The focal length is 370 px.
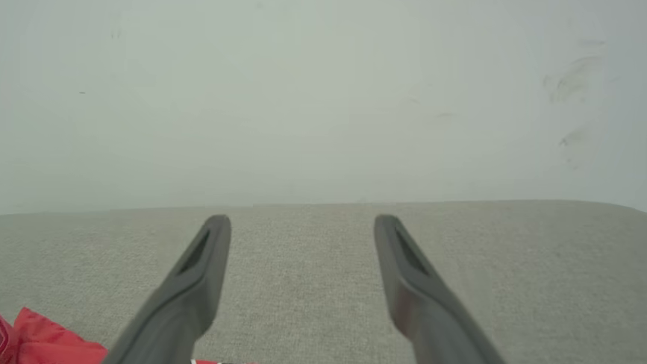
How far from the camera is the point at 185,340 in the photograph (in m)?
0.071

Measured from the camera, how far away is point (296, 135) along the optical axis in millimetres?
663

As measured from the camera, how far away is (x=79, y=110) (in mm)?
684

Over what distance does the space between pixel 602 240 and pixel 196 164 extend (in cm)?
62.8

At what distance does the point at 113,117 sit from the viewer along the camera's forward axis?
0.682 m

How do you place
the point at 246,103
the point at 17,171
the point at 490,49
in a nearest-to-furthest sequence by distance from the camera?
the point at 490,49
the point at 246,103
the point at 17,171

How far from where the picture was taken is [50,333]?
253mm

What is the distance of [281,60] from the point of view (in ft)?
2.029

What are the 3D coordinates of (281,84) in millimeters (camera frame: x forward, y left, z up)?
(632, 75, 168)

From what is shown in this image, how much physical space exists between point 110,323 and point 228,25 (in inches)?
19.39

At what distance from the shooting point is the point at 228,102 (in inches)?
25.65

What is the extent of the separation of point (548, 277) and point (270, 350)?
0.246 m

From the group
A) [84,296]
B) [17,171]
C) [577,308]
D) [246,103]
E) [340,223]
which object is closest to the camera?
[577,308]

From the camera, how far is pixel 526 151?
63.7 centimetres

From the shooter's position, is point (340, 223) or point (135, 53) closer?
point (340, 223)

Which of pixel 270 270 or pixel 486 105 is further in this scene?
pixel 486 105

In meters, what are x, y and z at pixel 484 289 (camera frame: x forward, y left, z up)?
(0.308, -0.134, -0.090)

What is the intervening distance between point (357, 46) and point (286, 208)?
0.292 m

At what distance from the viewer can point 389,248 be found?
9.4cm

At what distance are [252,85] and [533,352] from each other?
550mm

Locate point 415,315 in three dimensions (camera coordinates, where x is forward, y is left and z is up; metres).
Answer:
(0.080, -0.020, -0.030)

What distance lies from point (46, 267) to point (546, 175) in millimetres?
752

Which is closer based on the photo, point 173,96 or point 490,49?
point 490,49
